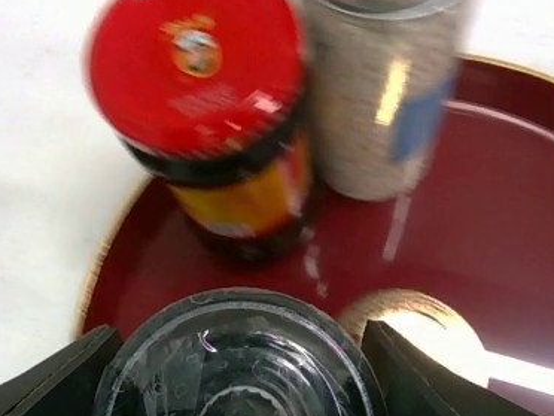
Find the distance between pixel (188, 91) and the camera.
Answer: About 17.0 cm.
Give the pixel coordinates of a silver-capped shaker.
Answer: (386, 33)
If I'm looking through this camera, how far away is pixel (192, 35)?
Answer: About 17.7 cm.
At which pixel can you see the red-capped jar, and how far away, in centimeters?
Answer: (200, 63), 17.3 cm
